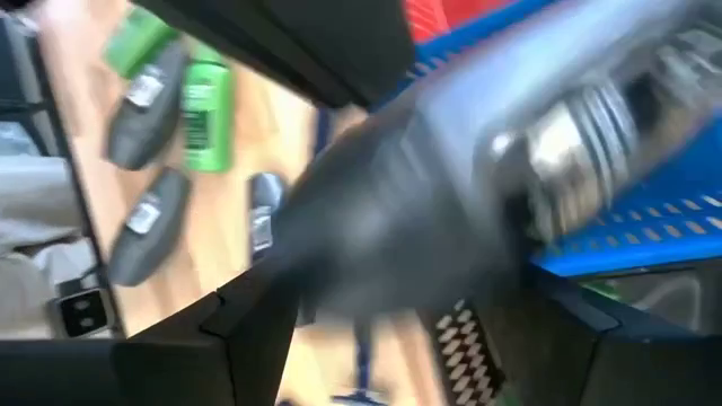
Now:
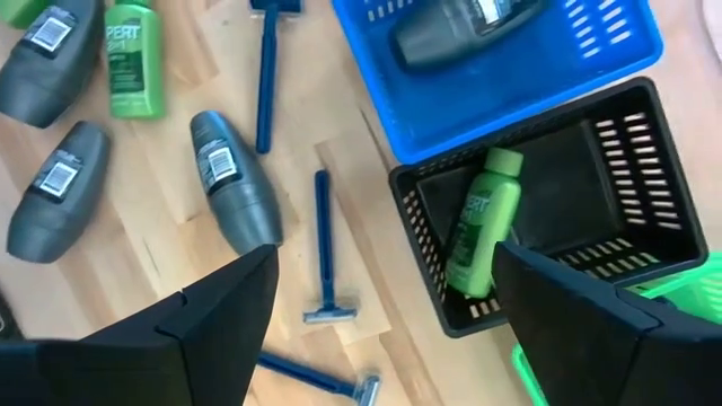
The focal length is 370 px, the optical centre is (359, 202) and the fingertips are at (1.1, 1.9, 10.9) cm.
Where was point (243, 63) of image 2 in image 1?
[300, 124]
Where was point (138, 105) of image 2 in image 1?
[206, 161]
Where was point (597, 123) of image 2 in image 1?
out of view
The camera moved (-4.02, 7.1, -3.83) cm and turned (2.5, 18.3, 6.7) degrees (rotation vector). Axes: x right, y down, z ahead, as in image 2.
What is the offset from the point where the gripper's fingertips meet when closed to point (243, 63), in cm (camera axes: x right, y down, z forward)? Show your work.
Match in image 1: (300, 124)
Lens distortion: small
With the camera's turn undone = (300, 124) rotated by (-2.5, -18.3, -6.7) degrees = (160, 148)
Disparity in y = 148 - 63 = 85 px
Pixels from centre = 148 - 202 = -54 px
Depth = (focal length * move down - pixels from centre * move ahead) / disparity = (370 * 7.1 - (-54) * (-3.83)) / 85 = (2627 - 206.82) / 85 = 2420.18 / 85 = 28.5 cm
Right of the camera = (x - centre x) * depth / focal length = (243 - 359) * 28.5 / 370 = -8.9 cm
Down from the camera = (y - centre y) * depth / focal length = (63 - 202) * 28.5 / 370 = -10.7 cm
Offset = (right, down, depth) - fingertips = (-8.9, -10.7, 28.5) - (1.1, 1.9, 10.9) = (-10.0, -12.6, 17.6) cm
Between the fingers? no
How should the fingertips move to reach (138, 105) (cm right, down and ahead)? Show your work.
Match in image 1: (206, 161)
Lens distortion: small
With the camera's turn undone = (206, 161) rotated by (-2.5, -18.3, -6.7) degrees = (37, 200)
Disparity in x = 37 - 138 = -101 px
Pixels from centre = 37 - 359 = -322 px
Depth = (focal length * move right - pixels from centre * move ahead) / disparity = (370 * (-4.02) - (-322) * (-3.83)) / (-101) = (-1487.4 - 1233.26) / (-101) = -2720.66 / (-101) = 26.9 cm
Right of the camera ~ -16.3 cm
Down from the camera ~ -7.1 cm
Offset = (right, down, depth) - fingertips = (-16.3, -7.1, 26.9) - (1.1, 1.9, 10.9) = (-17.4, -9.0, 16.0) cm
Between the fingers? no
